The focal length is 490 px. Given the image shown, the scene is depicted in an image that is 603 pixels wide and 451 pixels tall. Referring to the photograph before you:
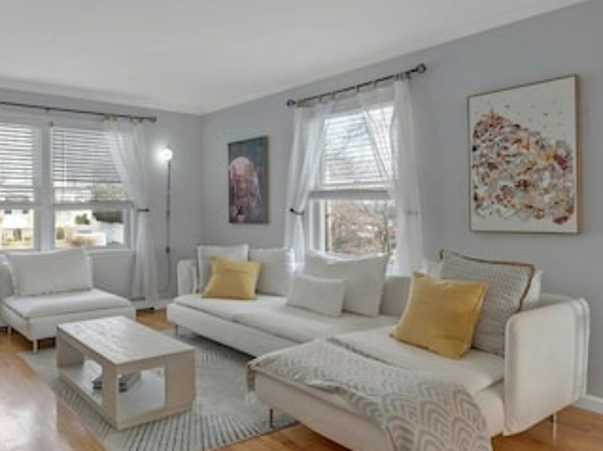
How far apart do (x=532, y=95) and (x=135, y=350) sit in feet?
9.39

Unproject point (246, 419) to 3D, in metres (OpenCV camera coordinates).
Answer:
(-0.34, 1.09, 2.76)

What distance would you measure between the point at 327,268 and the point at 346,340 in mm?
1091

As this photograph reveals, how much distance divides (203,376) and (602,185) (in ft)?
8.81

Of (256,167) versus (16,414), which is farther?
(256,167)

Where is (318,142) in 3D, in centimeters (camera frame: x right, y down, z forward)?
(10, -77, 456)

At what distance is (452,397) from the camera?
222 centimetres

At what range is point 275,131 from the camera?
5.03 m

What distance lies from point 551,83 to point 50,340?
421 cm

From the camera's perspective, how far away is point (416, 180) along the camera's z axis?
3841mm

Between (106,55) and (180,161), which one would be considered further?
(180,161)

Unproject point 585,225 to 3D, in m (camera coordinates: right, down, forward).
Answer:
(1.58, -0.01, 3.22)

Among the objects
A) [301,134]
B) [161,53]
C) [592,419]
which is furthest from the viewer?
[301,134]

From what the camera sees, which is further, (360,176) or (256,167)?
(256,167)

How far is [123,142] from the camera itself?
5.09 meters

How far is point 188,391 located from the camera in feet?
8.98

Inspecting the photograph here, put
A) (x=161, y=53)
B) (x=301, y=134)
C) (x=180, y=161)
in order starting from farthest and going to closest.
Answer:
(x=180, y=161)
(x=301, y=134)
(x=161, y=53)

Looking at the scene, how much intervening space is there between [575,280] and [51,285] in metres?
3.99

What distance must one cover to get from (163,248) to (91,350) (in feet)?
9.81

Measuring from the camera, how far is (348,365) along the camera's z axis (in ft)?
8.00

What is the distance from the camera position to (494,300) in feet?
9.46

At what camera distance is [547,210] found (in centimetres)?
331

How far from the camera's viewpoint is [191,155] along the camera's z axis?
579cm
